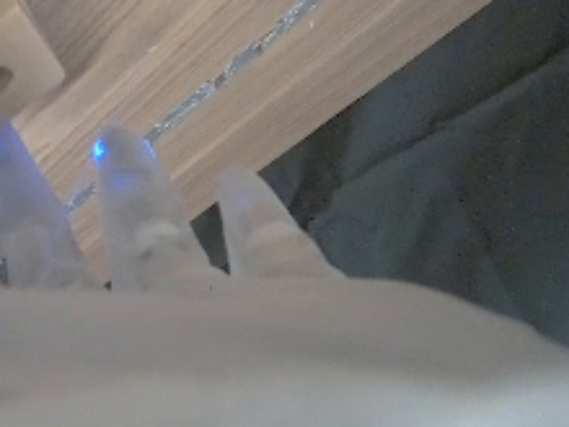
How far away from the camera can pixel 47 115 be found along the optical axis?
0.708 feet

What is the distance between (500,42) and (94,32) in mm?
415

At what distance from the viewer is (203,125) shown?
1.150 ft

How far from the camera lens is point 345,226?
56.5 cm

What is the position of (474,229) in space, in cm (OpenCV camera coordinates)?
(13.8, 1.3, 55.2)

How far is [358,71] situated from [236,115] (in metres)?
0.122

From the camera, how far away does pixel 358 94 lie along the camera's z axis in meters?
0.536

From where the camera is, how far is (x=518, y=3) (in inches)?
21.27

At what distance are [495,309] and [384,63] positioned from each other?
203mm

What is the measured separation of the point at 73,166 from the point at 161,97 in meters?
0.054

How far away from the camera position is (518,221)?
548 mm

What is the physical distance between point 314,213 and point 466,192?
11.3 cm

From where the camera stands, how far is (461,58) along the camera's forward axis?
21.50 inches

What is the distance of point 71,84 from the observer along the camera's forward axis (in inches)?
8.21

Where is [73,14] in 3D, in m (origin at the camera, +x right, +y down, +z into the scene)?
(-0.064, -0.059, 0.175)

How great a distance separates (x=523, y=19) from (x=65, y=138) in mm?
406

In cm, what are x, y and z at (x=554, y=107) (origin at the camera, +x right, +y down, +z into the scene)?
(18.4, -7.1, 54.3)

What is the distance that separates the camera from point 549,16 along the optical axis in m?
0.539
